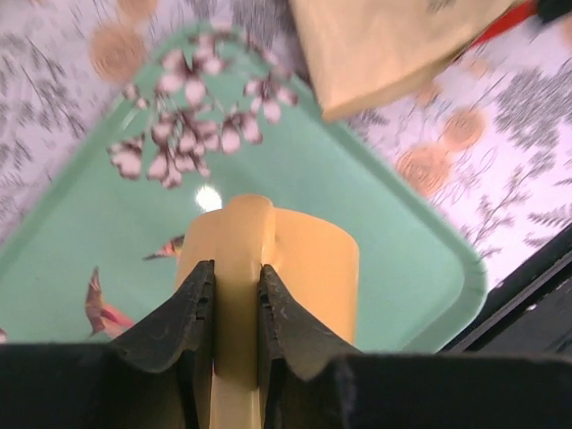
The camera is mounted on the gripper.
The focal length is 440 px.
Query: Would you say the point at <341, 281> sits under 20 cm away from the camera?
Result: yes
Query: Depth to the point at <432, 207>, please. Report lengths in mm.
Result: 344 mm
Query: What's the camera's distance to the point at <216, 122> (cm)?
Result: 31.3 cm
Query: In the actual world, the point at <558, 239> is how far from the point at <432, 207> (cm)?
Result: 10.4 cm
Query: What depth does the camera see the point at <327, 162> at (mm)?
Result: 326 mm
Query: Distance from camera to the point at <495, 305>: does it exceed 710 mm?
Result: no
